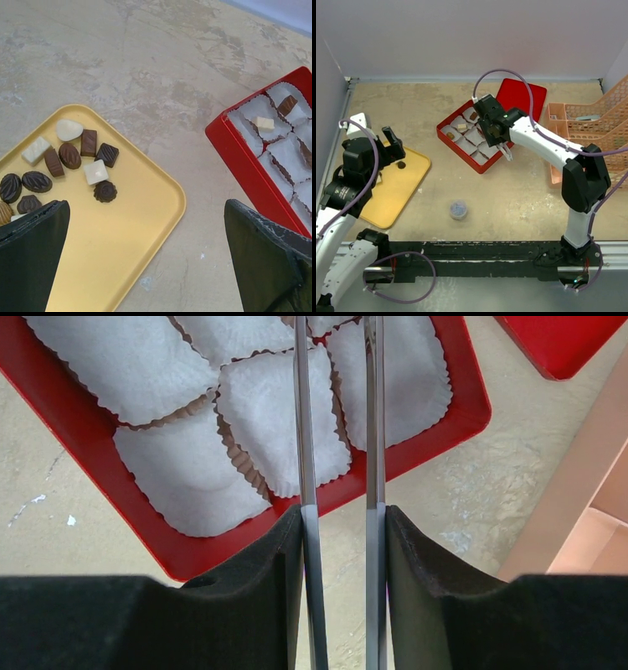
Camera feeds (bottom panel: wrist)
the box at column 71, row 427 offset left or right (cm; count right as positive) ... -12.9
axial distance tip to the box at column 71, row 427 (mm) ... 42
